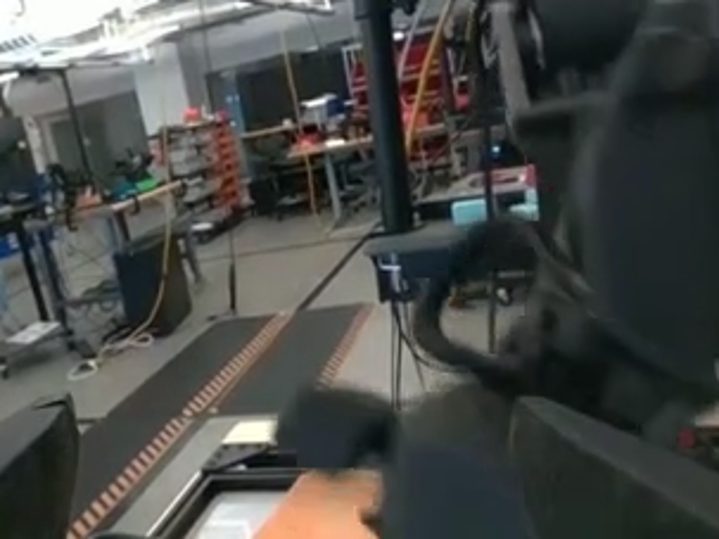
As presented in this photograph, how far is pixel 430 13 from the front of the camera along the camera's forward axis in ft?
3.876

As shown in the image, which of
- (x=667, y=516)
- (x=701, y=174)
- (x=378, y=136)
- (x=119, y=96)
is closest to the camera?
(x=667, y=516)

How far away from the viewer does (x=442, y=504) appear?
19.0cm

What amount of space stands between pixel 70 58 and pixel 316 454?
553.9cm

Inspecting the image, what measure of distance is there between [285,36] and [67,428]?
572.7 cm

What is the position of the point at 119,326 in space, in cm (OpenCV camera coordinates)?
(-141.7, 33.5, 437.2)

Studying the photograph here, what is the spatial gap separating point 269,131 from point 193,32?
89.3 cm

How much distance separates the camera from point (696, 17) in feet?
0.542

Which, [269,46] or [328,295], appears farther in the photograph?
[269,46]

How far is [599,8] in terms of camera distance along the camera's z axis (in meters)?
0.240

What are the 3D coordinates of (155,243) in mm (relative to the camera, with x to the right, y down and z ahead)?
(-1213, -155, 4433)

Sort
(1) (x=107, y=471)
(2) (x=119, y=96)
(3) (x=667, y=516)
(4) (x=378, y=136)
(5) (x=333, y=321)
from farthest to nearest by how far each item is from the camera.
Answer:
1. (2) (x=119, y=96)
2. (5) (x=333, y=321)
3. (1) (x=107, y=471)
4. (4) (x=378, y=136)
5. (3) (x=667, y=516)

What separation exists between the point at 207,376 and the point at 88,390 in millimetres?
631

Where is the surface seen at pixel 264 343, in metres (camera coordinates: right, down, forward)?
(-0.484, 0.368, 3.812)

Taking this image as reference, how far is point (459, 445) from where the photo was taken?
0.628ft

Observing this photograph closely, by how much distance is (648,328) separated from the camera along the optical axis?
0.542 ft

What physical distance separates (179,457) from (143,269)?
1893mm

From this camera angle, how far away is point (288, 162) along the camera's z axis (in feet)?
18.623

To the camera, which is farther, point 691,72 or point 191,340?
point 191,340

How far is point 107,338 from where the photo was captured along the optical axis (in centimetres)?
423.2

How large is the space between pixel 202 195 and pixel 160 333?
4.841 ft

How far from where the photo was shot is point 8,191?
4.158 m

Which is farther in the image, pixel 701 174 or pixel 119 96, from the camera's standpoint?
pixel 119 96
